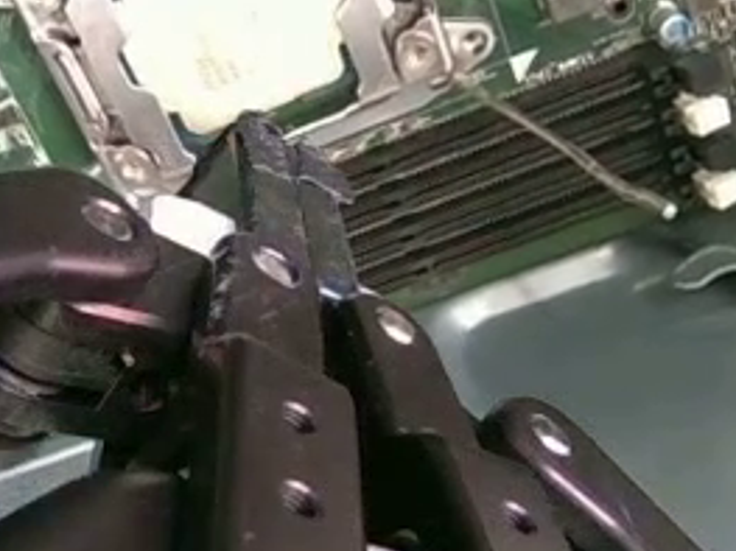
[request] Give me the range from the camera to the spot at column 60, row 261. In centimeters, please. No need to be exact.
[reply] Approx. 10 cm
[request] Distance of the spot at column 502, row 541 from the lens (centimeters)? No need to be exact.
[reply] Approx. 9 cm
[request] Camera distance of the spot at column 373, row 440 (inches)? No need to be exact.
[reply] Approx. 4 in
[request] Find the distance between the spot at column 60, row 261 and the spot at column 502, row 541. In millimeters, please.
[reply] Approx. 46 mm
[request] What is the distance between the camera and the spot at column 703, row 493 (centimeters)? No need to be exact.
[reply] Approx. 22 cm
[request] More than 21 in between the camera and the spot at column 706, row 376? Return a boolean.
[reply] False
